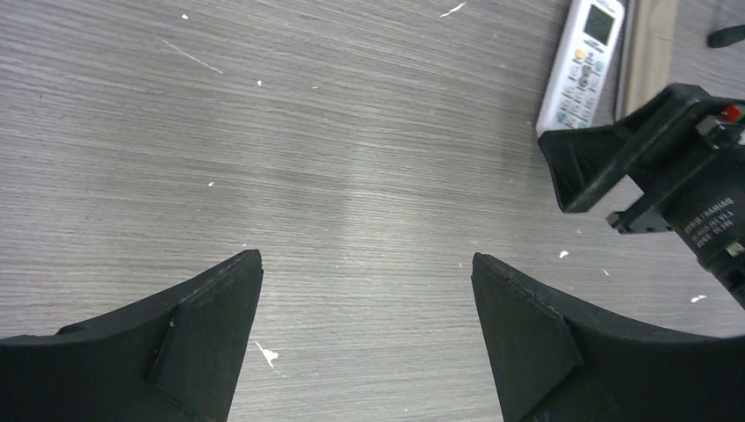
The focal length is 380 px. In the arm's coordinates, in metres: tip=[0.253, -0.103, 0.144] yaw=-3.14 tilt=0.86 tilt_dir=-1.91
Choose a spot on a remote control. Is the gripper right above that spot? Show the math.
Remote control: pixel (581, 68)
Going straight down, the gripper lands at: (300, 224)
Error right in the image: about 0.230 m
Error up in the image: about 0.127 m
Image right, in the arm's axes = (cos(yaw), sin(yaw)) = (cos(-3.14), sin(-3.14)) = (-1.000, -0.002)
Image up, in the arm's axes = (-sin(yaw), cos(yaw)) = (0.002, -1.000)
Move = error right * image right + error up * image up = 0.230 * (-1.000, -0.002) + 0.127 * (0.002, -1.000) = (-0.230, -0.127) m
Target = tip + move = (0.253, -0.103) + (-0.230, -0.127) = (0.023, -0.230) m
Length of the move = sqrt((-0.230)^2 + (-0.127)^2) = 0.263 m
Lined up (within 0.02 m)? 0.263 >= 0.02, so no
